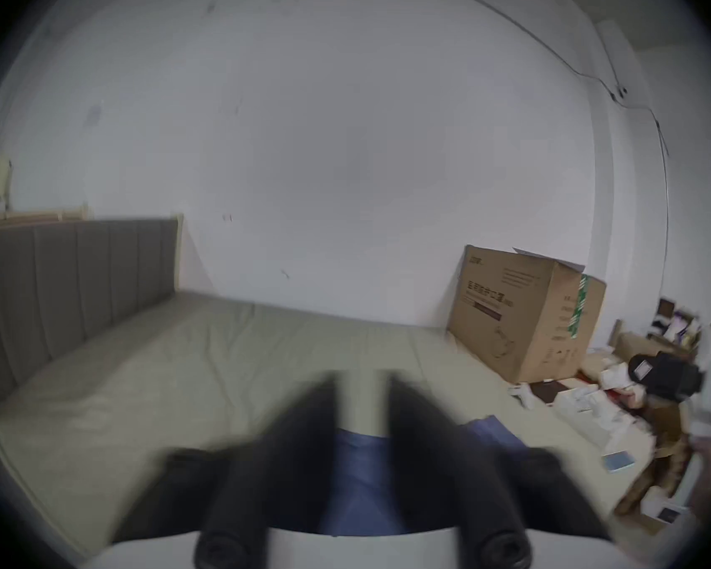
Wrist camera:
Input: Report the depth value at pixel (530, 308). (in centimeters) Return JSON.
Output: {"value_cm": 73.2}
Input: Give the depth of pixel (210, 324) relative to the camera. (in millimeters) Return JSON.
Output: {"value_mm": 782}
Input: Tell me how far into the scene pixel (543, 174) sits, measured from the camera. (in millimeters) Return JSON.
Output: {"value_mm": 1175}
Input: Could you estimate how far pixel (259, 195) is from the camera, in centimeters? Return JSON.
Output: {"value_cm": 102.4}
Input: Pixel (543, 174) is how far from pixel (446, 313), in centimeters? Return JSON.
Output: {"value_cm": 119.8}
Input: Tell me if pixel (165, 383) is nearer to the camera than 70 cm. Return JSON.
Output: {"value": true}
